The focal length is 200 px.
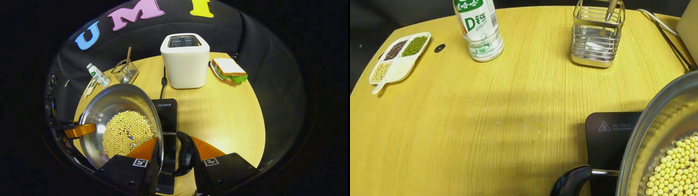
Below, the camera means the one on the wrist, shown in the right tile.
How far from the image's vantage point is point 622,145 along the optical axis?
0.17 meters

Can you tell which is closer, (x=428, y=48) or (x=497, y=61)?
(x=497, y=61)

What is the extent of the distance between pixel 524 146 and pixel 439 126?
147 millimetres

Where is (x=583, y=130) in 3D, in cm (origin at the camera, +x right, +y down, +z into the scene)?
(7.7, 4.8, 24.8)

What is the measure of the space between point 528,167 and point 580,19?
0.23 meters

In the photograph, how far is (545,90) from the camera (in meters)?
0.30

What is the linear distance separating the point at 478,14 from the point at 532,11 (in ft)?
0.74

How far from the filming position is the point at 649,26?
1.227 ft

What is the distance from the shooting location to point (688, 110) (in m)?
0.15

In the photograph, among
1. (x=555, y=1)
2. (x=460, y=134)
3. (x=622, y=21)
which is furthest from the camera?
(x=555, y=1)

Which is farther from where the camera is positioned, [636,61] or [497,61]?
[497,61]

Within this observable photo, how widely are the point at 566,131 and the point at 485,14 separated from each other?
236 millimetres

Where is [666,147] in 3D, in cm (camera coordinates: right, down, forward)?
(13.7, 5.6, 15.5)

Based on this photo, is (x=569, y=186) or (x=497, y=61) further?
(x=497, y=61)

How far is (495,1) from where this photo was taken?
529 mm

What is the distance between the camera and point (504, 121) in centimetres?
28.4

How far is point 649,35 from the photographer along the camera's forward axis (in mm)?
352

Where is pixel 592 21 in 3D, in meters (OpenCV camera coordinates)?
(0.086, -0.119, 0.243)

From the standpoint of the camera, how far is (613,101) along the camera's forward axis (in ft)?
0.88

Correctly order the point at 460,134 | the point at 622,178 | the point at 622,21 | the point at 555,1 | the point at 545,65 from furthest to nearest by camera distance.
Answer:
the point at 555,1 > the point at 545,65 > the point at 460,134 > the point at 622,21 > the point at 622,178

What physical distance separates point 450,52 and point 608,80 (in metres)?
0.33

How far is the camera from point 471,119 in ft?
0.98

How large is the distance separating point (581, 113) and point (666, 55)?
227 mm
